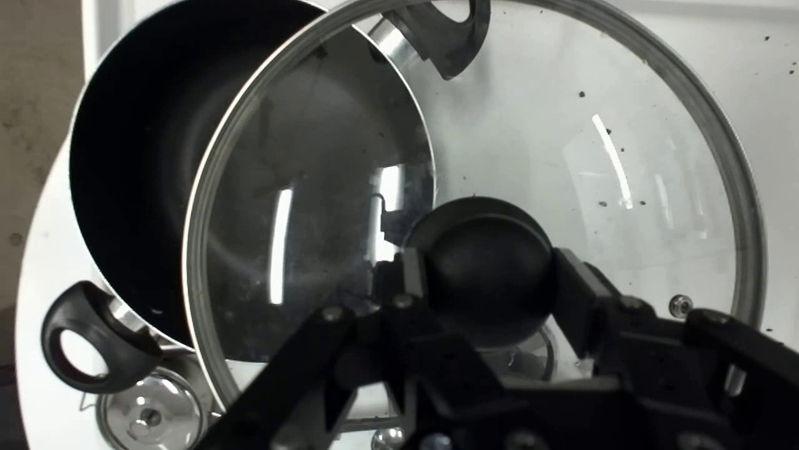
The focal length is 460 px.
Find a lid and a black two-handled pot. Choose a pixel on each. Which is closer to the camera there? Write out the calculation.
Lid: pixel (575, 129), depth ~ 38.9 cm
Black two-handled pot: pixel (176, 69), depth ~ 34.2 cm
Compare the depths: 34.2 < 38.9
Answer: black two-handled pot
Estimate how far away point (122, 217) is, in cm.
34.8
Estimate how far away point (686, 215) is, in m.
0.395
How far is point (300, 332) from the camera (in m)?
0.110
